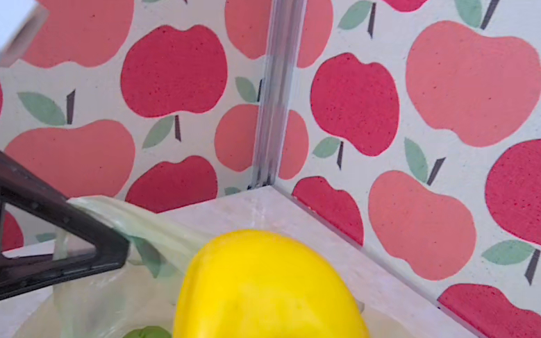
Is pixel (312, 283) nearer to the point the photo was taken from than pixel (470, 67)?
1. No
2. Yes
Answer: 2. Yes
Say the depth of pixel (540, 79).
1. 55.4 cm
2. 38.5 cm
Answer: 1. 55.4 cm
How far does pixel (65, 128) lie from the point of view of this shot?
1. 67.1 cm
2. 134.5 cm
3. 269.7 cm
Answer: 1. 67.1 cm
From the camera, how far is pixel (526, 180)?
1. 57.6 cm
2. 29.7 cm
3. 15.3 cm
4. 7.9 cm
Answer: 1. 57.6 cm
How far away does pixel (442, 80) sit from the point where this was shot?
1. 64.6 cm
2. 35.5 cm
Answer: 1. 64.6 cm
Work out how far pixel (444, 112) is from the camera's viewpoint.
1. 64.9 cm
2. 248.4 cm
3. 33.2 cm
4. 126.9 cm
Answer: 1. 64.9 cm
